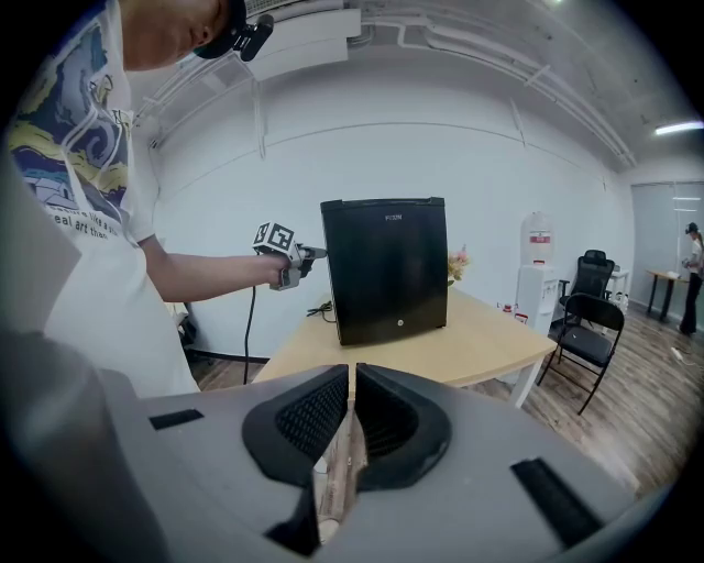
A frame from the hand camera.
Question: Which of these is closer to the viewer: pixel (251,370) or pixel (433,141)? Answer in JSON.
Answer: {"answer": "pixel (433,141)"}

Question: Pixel (274,207): less than 2 feet from camera? Answer in JSON.
Answer: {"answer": false}

Question: closer to camera: pixel (262,291) or pixel (314,166)? Answer in JSON.
Answer: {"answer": "pixel (314,166)"}

Question: Give me the direct distance from pixel (314,166) to pixel (433,141). [feet] Answer in JSON.
Answer: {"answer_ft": 3.4}

Question: Estimate depth: pixel (234,297). [feet] Answer in JSON.
Answer: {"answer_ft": 4.6}

